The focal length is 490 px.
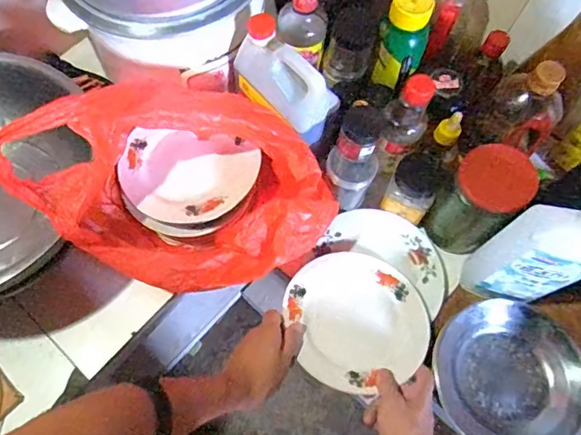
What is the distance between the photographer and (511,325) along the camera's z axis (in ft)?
2.183

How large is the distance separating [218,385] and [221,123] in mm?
318

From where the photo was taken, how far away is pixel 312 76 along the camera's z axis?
62.7 cm

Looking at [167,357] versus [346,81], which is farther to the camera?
[167,357]

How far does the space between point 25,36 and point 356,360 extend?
0.737 meters

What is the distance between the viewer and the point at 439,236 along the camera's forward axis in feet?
2.467

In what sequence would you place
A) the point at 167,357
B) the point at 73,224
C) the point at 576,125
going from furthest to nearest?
the point at 167,357
the point at 576,125
the point at 73,224

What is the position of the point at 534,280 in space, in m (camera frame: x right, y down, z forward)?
(0.296, 0.077, 0.620)

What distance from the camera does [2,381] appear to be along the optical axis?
2.133 feet

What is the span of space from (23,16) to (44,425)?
0.702m

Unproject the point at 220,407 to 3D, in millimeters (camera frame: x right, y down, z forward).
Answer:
(-75, 205, 520)

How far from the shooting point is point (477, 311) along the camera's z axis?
671 mm

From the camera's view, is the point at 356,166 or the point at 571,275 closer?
the point at 571,275

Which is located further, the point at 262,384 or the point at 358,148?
the point at 358,148

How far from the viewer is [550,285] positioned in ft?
2.039

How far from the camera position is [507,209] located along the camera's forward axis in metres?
0.614

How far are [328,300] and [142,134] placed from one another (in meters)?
0.364

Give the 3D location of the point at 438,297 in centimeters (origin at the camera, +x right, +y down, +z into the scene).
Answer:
(21.1, 11.6, 71.9)

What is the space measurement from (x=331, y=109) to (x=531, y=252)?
29.9cm

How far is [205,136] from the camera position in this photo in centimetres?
64.5

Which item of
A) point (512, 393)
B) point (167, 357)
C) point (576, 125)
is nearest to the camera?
point (512, 393)

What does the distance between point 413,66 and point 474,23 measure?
14.9 cm

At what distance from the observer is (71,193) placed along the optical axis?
546mm
